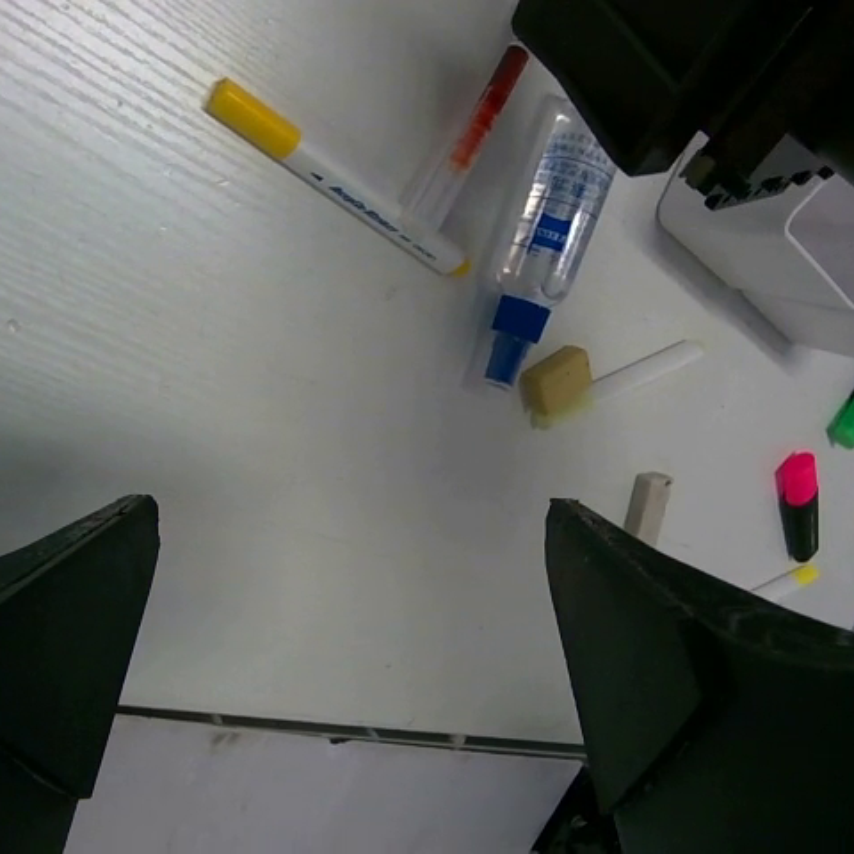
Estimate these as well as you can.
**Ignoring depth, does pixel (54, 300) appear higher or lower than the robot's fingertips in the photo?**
higher

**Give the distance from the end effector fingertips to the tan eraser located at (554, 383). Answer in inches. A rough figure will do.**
9 in

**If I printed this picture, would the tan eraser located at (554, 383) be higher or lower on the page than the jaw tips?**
higher

